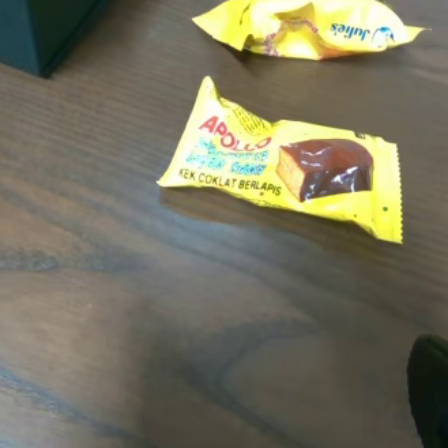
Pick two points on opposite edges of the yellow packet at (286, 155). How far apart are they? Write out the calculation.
Real span ≈ 10.2 cm
Edges: (184, 131), (399, 183)
Apparent span = √((399 - 184)² + (183 - 131)²) = 221 px
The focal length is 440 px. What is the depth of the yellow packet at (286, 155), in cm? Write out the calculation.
Depth = focal length · real span / apparent span = 440 · 10.2 / 221 = 20.3 cm
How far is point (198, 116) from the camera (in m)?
0.20
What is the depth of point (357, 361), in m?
0.18
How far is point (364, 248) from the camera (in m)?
0.21
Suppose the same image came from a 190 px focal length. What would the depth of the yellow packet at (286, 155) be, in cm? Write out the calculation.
Depth = focal length · real span / apparent span = 190 · 10.2 / 221 = 8.8 cm
